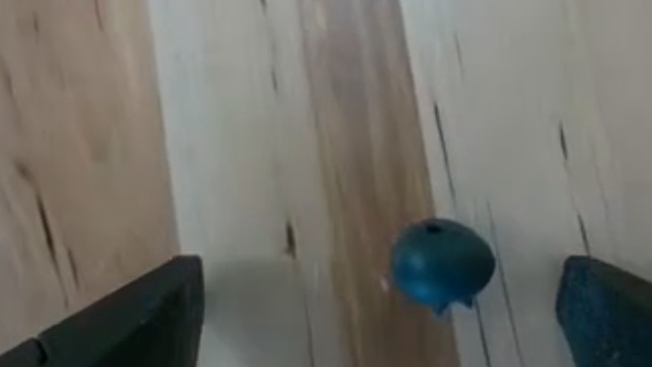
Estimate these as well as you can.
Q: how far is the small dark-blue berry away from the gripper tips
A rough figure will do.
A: about 1 centimetre
